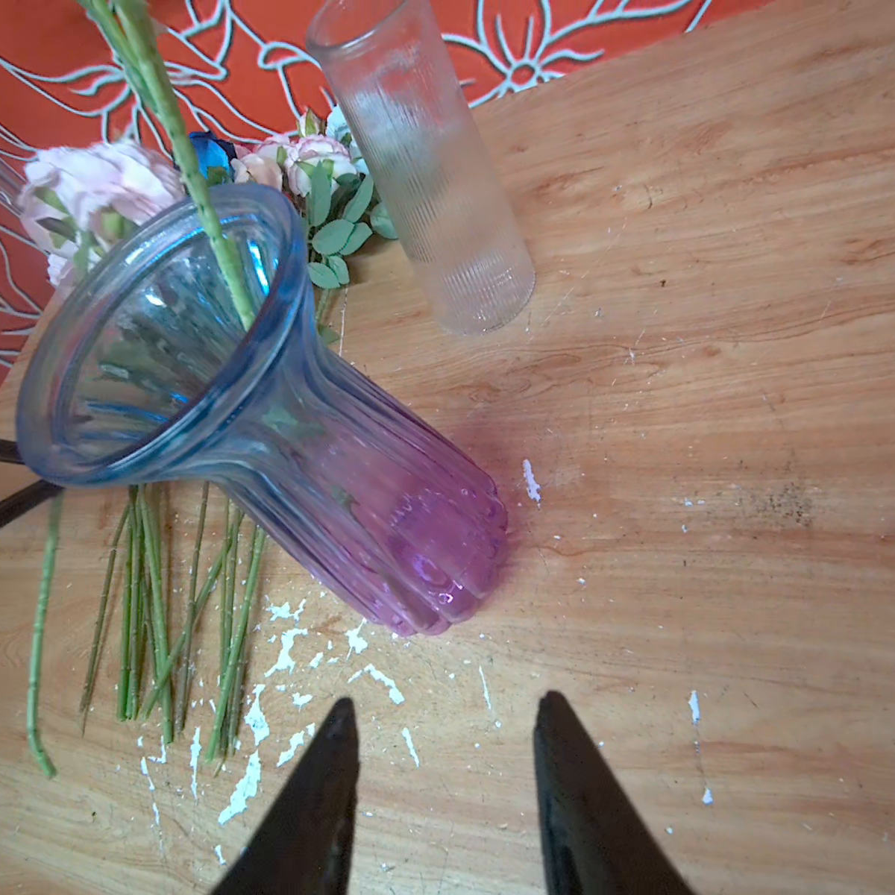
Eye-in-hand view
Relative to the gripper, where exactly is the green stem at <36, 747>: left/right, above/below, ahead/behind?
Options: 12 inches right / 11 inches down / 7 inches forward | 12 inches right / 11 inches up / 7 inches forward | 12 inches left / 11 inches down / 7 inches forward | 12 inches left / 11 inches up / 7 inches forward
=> 12 inches left / 11 inches down / 7 inches forward
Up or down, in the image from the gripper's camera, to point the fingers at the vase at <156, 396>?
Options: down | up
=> up
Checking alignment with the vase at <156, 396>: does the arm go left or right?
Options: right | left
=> left
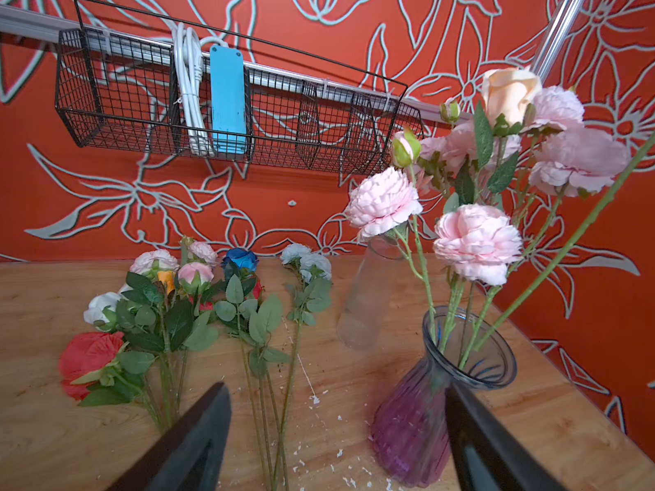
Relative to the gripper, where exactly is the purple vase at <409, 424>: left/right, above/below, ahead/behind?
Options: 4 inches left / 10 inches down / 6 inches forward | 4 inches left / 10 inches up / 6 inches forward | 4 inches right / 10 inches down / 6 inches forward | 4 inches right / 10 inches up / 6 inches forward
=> 4 inches right / 10 inches down / 6 inches forward
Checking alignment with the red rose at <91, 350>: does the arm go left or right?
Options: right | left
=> left
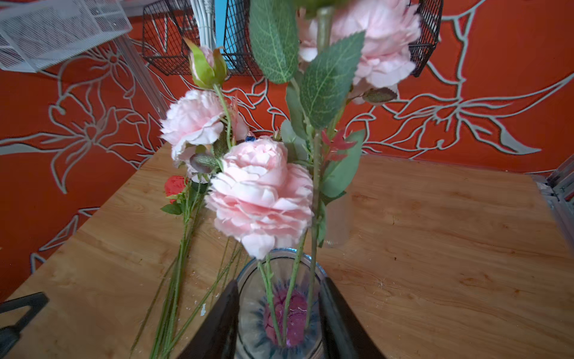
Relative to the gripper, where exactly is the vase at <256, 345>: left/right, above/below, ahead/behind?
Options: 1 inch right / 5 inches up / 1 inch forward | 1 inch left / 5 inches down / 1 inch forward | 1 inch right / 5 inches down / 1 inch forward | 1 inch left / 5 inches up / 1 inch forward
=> 1 inch left / 5 inches down / 1 inch forward
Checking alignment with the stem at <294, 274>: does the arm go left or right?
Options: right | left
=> right
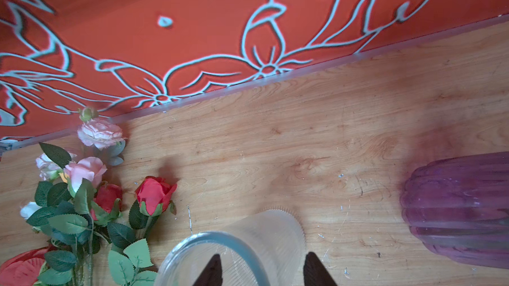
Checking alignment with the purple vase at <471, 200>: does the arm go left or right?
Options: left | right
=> right
